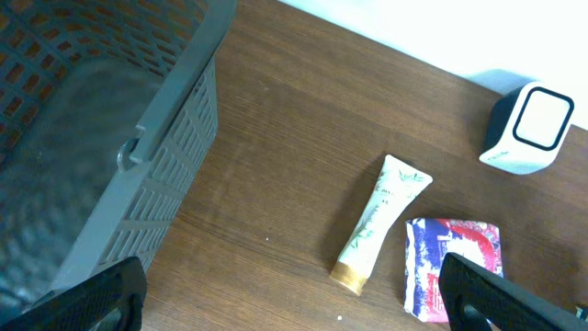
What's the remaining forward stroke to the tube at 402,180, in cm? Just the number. 33
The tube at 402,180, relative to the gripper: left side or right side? right
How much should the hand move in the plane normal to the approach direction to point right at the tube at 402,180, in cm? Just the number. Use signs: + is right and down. (16, 15)
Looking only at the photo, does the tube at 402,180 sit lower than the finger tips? no
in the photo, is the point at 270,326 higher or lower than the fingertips lower
